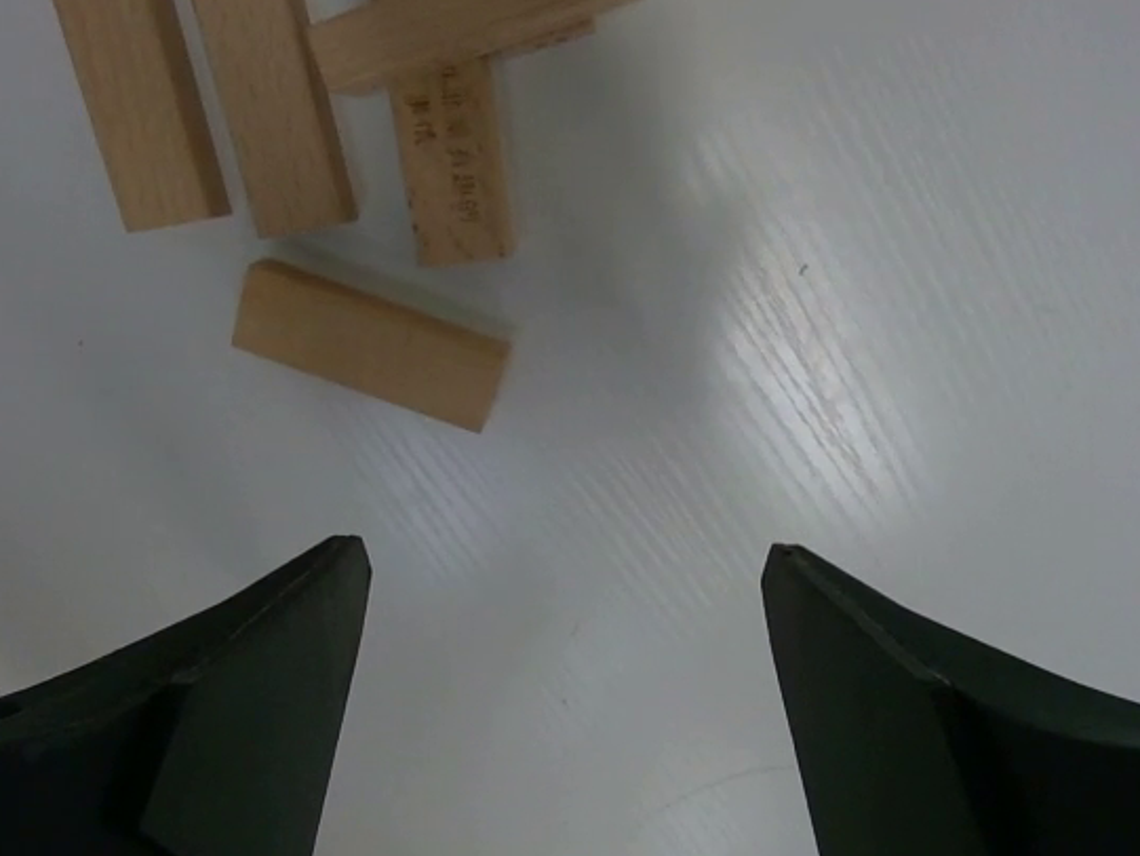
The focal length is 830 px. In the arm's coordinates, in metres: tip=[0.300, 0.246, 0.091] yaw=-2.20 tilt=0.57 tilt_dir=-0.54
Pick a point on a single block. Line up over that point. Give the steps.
Single block: pixel (374, 342)
Going straight down, the gripper lands at: (580, 419)
Error right in the picture ≈ -0.058 m
Error up in the picture ≈ 0.025 m
Picture right, in the arm's axes = (cos(yaw), sin(yaw)) = (cos(-2.20), sin(-2.20)) = (-0.589, -0.808)
Picture up, in the arm's axes = (-sin(yaw), cos(yaw)) = (0.808, -0.589)
Move = error right * picture right + error up * picture up = -0.058 * (-0.589, -0.808) + 0.025 * (0.808, -0.589) = (0.054, 0.032) m
New position = tip + move = (0.300, 0.246) + (0.054, 0.032) = (0.354, 0.278) m
Distance to move = sqrt(0.054^2 + 0.032^2) = 0.063 m
Lined up already (within 0.02 m)? 0.063 >= 0.02, so no
